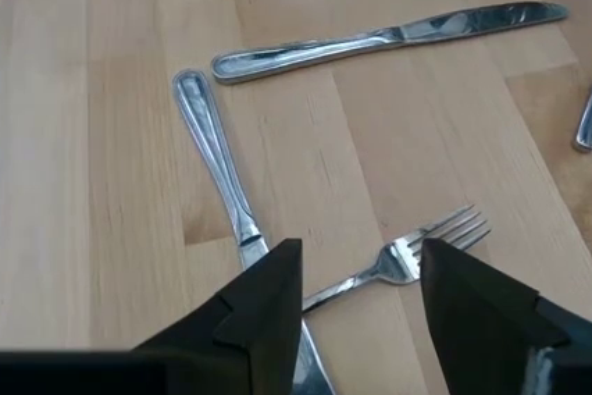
Lining my fingers up with the knife seen at column 224, row 167 takes a sideways move of 2.4 in left.
The lateral move that lines the hand up with the fork seen at column 407, row 256 is 1.2 in right.
Along where the gripper points, the separation between its tips and the knife seen at column 224, row 167 is 5.0 in.
The approach-axis offset between the TCP and the fork seen at column 407, row 256 is 3.6 in.
